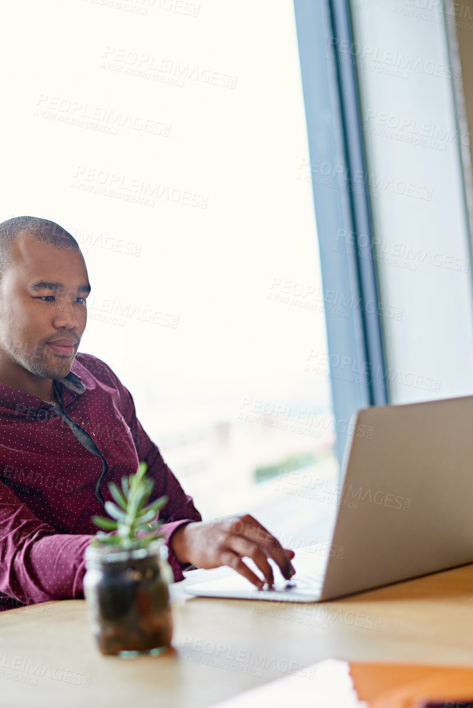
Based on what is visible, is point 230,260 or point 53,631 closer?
point 53,631

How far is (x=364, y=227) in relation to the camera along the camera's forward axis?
11.1 feet

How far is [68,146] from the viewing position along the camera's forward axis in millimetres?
2597

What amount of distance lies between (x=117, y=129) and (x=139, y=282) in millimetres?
465

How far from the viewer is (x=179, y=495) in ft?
6.29

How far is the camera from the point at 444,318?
3238 millimetres

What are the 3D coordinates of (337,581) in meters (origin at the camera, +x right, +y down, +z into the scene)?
(0.12, 0.28, 1.11)

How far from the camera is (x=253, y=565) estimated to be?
144 cm

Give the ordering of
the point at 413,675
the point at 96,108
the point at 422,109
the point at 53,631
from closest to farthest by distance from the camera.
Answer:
1. the point at 413,675
2. the point at 53,631
3. the point at 96,108
4. the point at 422,109

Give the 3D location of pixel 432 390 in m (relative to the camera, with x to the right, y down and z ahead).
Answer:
(0.71, 0.13, 3.29)

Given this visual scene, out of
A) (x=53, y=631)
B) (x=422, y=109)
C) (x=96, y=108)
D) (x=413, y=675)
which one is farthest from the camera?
(x=422, y=109)

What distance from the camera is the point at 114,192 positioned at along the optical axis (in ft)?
8.82

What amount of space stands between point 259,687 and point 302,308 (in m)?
2.46

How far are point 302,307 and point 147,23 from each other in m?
1.08

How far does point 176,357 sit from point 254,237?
0.55 m

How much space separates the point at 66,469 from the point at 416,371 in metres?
1.95

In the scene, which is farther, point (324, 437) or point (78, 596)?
point (324, 437)

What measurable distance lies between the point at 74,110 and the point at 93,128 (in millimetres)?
75

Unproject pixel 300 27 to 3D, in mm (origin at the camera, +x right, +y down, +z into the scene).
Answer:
(233, -1187, 3303)

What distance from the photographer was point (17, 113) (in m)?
2.51

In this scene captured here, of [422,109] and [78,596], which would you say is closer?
[78,596]

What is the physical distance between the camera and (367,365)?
3.38m

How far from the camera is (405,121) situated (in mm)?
3269
